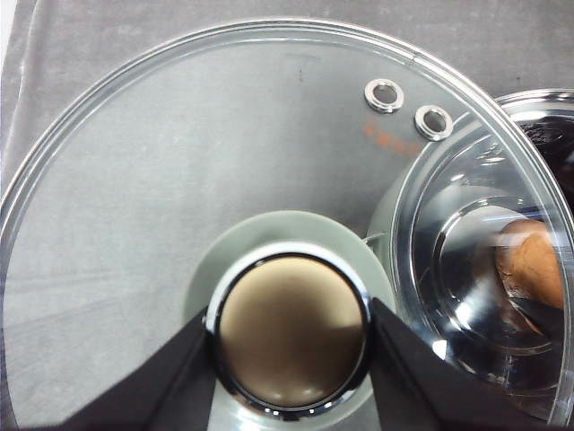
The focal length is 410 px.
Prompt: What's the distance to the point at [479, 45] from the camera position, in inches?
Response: About 18.2 inches from the camera.

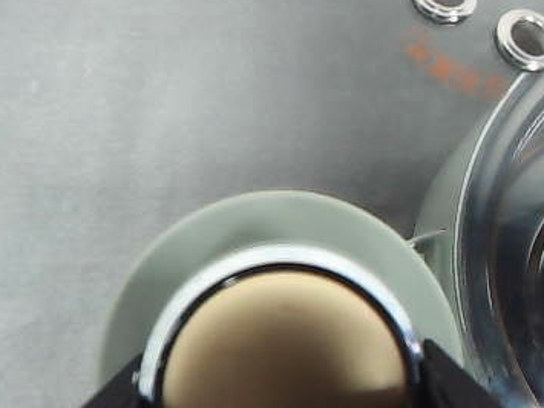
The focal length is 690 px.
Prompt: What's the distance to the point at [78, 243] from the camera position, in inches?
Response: About 17.1 inches from the camera.

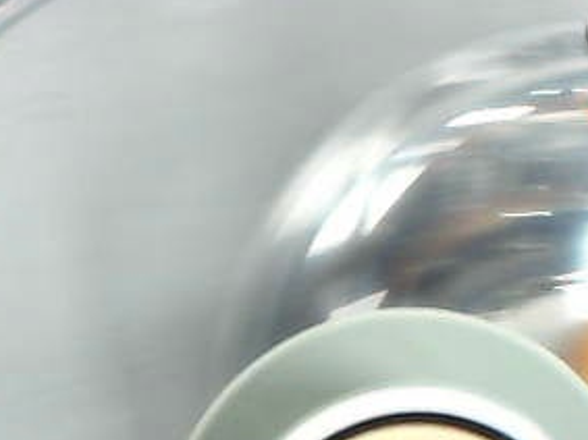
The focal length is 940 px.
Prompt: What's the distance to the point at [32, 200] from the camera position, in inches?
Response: About 17.9 inches from the camera.

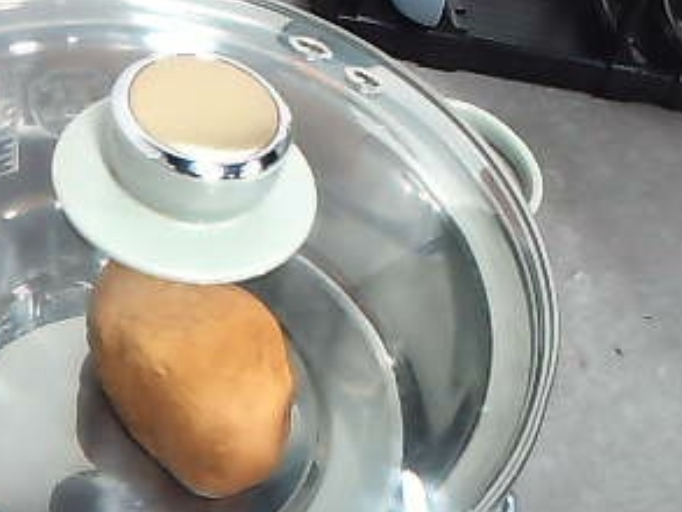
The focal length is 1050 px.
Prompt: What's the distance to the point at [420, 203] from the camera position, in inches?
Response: About 15.3 inches from the camera.

